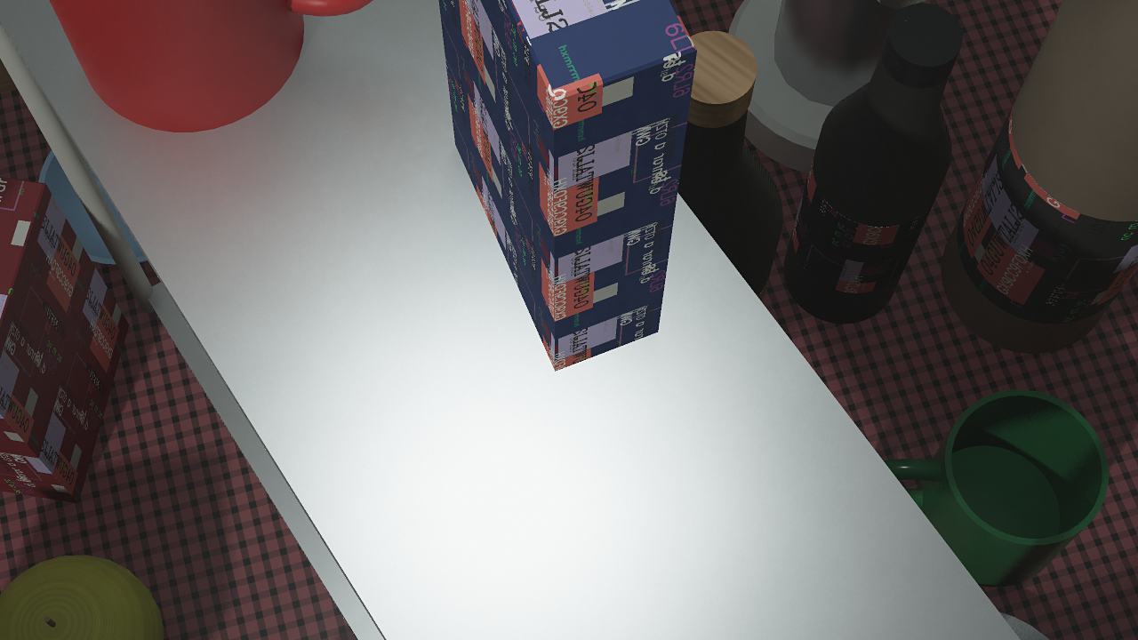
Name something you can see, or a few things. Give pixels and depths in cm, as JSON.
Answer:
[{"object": "bottle", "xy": [876, 173], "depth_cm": 76.3}]

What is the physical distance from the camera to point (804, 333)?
89.9 centimetres

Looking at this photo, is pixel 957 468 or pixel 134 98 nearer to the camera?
pixel 134 98

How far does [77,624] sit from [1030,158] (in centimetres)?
46.5

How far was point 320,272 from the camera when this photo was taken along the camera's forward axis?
1.859 feet

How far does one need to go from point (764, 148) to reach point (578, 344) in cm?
41.8

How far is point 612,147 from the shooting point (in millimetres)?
428

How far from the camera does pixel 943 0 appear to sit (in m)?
0.979

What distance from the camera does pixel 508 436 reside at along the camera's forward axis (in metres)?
0.545

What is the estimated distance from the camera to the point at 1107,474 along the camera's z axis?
79.0 cm

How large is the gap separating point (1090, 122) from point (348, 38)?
30.3cm

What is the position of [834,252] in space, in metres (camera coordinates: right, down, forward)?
(0.127, -0.032, 0.832)

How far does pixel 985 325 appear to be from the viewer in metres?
0.886

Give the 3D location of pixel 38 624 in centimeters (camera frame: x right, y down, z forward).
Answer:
(-23.4, 13.4, 76.4)

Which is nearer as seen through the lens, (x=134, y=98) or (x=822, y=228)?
(x=134, y=98)

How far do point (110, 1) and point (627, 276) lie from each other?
6.83 inches

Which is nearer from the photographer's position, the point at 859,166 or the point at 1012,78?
the point at 859,166

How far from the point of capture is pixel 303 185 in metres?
0.579
